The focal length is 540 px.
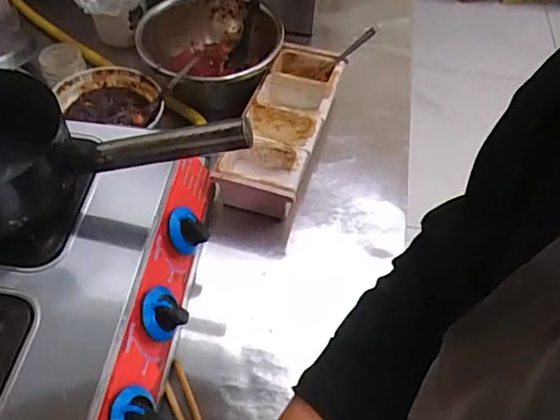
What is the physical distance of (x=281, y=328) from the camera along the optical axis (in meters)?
0.795

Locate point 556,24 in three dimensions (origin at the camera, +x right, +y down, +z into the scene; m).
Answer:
(1.231, -0.824, 2.386)

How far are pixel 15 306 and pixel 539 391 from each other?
470mm

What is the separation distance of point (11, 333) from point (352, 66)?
2.003 feet

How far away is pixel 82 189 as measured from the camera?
598 mm

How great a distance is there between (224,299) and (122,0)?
0.484 metres

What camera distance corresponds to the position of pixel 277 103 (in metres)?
0.808

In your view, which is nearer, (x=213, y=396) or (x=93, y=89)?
(x=213, y=396)

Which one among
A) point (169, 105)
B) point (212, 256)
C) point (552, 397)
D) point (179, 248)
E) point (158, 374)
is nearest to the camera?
point (552, 397)

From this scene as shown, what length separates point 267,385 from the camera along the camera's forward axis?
0.606 metres

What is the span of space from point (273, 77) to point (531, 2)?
197.7 cm

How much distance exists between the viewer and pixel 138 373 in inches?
21.02

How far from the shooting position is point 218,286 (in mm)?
751

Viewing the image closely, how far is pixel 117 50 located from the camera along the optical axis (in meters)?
0.922

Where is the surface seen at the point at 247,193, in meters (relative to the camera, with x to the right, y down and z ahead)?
(-0.042, -0.022, 0.704)

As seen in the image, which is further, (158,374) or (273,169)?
(273,169)

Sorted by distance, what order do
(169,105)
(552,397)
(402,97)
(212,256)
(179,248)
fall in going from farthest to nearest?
(402,97) > (169,105) > (212,256) > (179,248) > (552,397)

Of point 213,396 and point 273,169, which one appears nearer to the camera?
point 213,396

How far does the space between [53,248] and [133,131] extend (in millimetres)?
169

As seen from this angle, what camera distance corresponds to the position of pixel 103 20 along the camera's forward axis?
2.743ft

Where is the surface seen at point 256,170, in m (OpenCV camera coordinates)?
(-0.032, -0.054, 0.733)

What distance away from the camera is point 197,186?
693 millimetres

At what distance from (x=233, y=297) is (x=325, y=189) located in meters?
0.203
